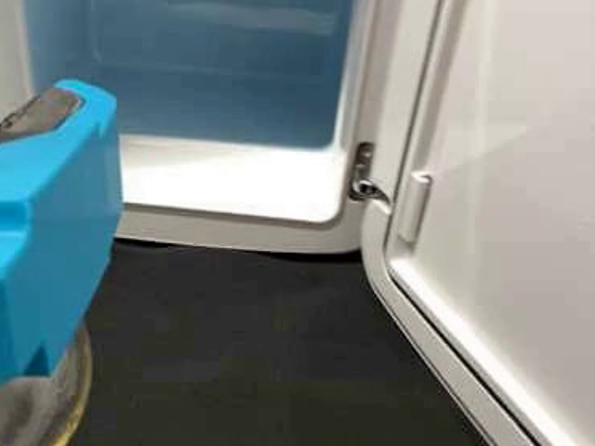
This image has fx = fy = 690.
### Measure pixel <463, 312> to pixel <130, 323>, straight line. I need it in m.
0.161 meters

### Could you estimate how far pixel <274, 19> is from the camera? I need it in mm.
539 millimeters

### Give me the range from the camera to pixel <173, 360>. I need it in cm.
32.9 centimeters

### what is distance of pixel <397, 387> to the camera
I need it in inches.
12.9 inches

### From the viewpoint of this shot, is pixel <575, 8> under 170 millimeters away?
nope

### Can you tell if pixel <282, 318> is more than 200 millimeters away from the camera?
yep

